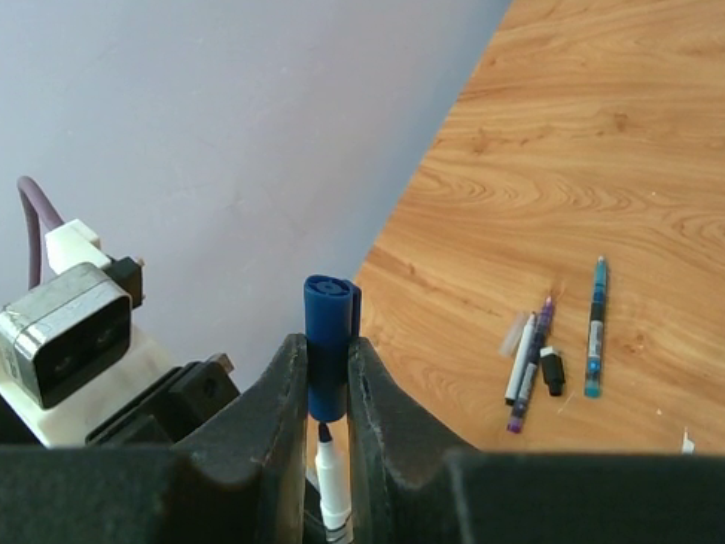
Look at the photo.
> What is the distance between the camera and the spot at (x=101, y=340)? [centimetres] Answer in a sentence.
The range from the camera to the spot at (x=101, y=340) is 21.0 centimetres.
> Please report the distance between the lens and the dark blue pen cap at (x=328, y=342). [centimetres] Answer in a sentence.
The picture puts the dark blue pen cap at (x=328, y=342) at a depth of 13.6 centimetres.
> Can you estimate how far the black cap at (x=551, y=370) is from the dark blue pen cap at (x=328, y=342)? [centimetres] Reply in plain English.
Straight-line distance, the dark blue pen cap at (x=328, y=342) to the black cap at (x=551, y=370): 37.1 centimetres.
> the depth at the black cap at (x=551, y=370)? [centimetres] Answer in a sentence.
Relative to the camera, the black cap at (x=551, y=370) sits at a depth of 46.5 centimetres.
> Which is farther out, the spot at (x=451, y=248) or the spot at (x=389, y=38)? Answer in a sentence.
Ranking the spot at (x=451, y=248) and the spot at (x=389, y=38) by depth, the farther comes out as the spot at (x=389, y=38).
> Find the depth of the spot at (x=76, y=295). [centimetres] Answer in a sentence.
In this image, the depth of the spot at (x=76, y=295) is roughly 19.8 centimetres.
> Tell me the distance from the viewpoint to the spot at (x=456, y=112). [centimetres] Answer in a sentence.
In camera coordinates, the spot at (x=456, y=112) has a depth of 78.2 centimetres.
